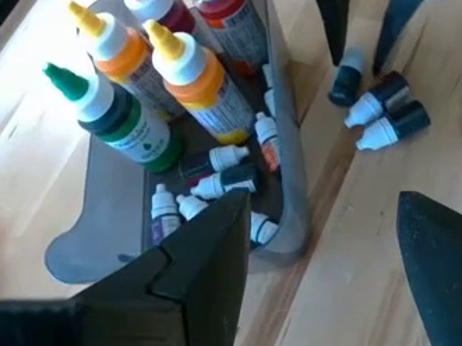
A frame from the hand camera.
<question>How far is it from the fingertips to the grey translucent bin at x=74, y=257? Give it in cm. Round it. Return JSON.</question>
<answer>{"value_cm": 19}</answer>
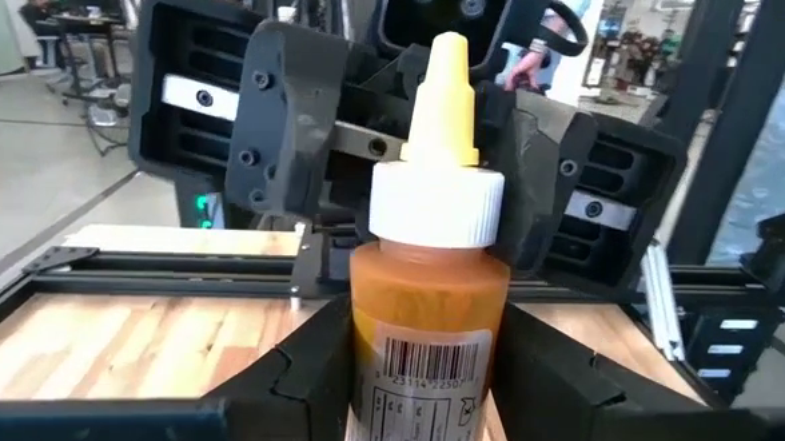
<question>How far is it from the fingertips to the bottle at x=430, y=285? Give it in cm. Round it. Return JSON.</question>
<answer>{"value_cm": 3}</answer>
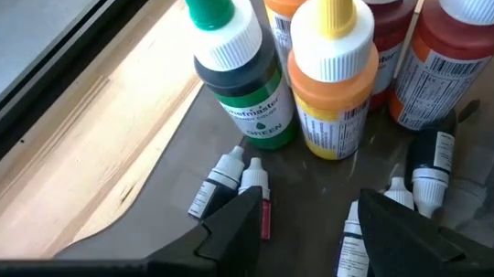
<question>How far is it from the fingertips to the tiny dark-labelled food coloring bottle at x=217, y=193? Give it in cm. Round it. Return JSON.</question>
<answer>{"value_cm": 7}</answer>
